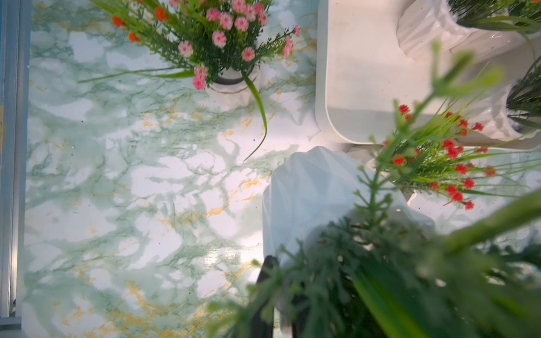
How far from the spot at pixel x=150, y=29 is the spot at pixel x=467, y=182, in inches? 12 inches.
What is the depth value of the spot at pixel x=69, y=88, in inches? 11 inches.
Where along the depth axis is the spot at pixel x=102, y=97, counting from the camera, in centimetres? 28 centimetres.
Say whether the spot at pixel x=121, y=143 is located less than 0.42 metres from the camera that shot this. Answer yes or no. Yes.
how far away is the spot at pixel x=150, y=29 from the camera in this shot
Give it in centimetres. 16 centimetres.
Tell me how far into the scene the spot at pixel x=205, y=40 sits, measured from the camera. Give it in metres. 0.16 metres.
